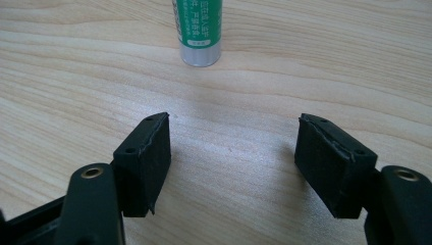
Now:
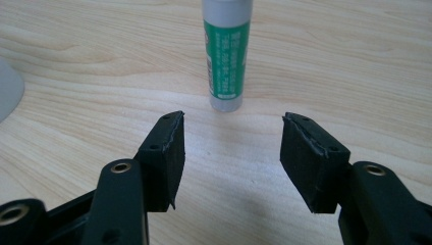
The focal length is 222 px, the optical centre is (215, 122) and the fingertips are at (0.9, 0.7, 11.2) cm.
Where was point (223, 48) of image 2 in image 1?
out of view
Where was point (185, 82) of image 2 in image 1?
[151, 32]
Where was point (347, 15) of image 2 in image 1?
out of view
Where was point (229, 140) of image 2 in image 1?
[203, 100]
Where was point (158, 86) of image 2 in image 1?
[116, 36]
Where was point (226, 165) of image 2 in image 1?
[197, 130]
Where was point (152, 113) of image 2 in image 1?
[106, 68]
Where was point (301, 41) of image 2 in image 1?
out of view
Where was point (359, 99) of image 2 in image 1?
[362, 54]
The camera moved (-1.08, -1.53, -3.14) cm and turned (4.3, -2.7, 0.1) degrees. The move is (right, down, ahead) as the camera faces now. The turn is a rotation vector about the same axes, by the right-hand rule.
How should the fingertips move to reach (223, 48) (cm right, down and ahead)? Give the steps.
Same point in image 1: out of view, so can't triangulate
Estimated depth ≈ 11.9 cm
Right of the camera = (x - centre x) · depth / focal length = (223 - 215) · 11.9 / 222 = 0.4 cm
Down from the camera = (y - centre y) · depth / focal length = (48 - 122) · 11.9 / 222 = -4.0 cm
From the fingertips = (right, down, depth) - fingertips = (0.4, -4.0, 11.9) - (0.9, 0.7, 11.2) = (-0.5, -4.7, 0.7) cm
Between the fingers? no
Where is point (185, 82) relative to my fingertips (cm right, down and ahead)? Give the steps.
Same point in image 1: (151, 32)
Lens distortion: small
With the camera's turn undone = (151, 32) rotated by (-4.3, 2.7, -0.1) degrees = (164, 52)
Shift in y = 52 - 82 = -30 px
Pixels from centre = 52 - 122 = -70 px
Depth = (focal length · move down - pixels from centre · move ahead) / shift = (222 · (-1.53) - (-70) · (-3.14)) / (-30) = (-339.66 - 219.8) / (-30) = -559.46 / (-30) = 18.6 cm
Right of the camera = (x - centre x) · depth / focal length = (185 - 215) · 18.6 / 222 = -2.5 cm
Down from the camera = (y - centre y) · depth / focal length = (82 - 122) · 18.6 / 222 = -3.4 cm
From the fingertips = (right, down, depth) - fingertips = (-2.5, -3.4, 18.6) - (0.9, 0.7, 11.2) = (-3.4, -4.1, 7.4) cm
Between the fingers? no
